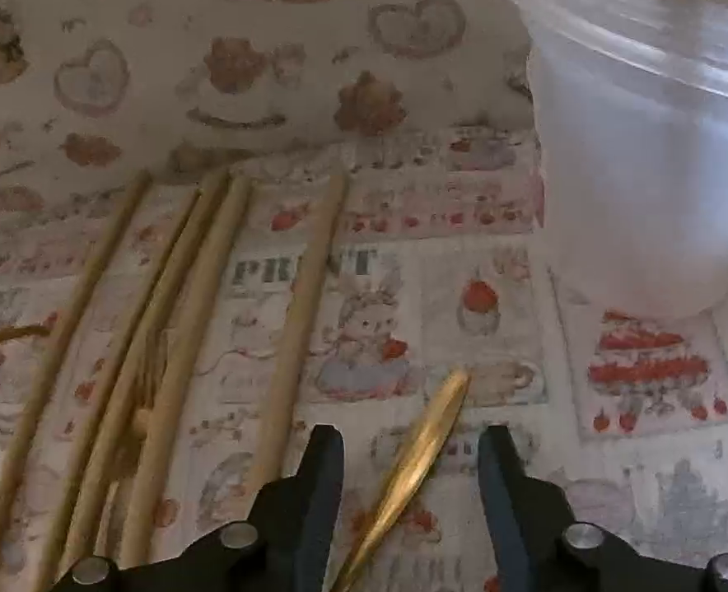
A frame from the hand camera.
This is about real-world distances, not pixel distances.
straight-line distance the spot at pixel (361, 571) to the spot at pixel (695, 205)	12 centimeters
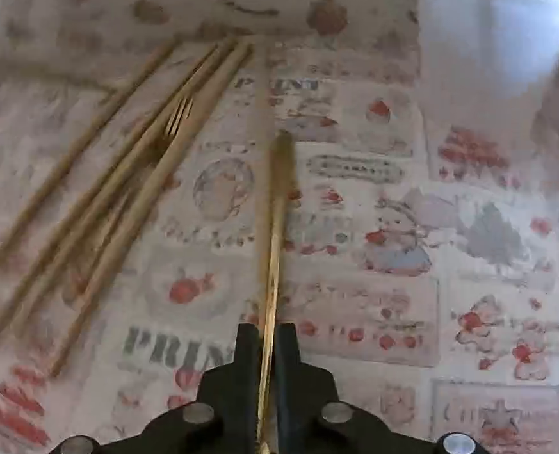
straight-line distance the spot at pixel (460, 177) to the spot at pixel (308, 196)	7 centimeters
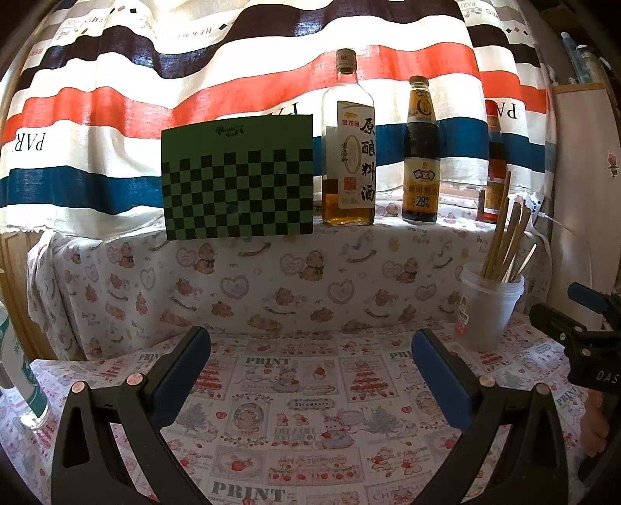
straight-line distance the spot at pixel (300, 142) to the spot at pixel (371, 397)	27 centimeters
